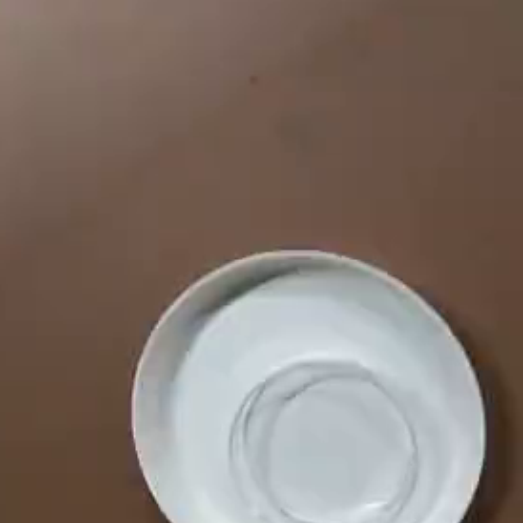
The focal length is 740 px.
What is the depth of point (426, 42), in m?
0.347
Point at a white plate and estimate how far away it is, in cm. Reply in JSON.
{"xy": [308, 407], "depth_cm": 39.3}
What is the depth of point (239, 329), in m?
0.393
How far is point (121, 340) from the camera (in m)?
0.412
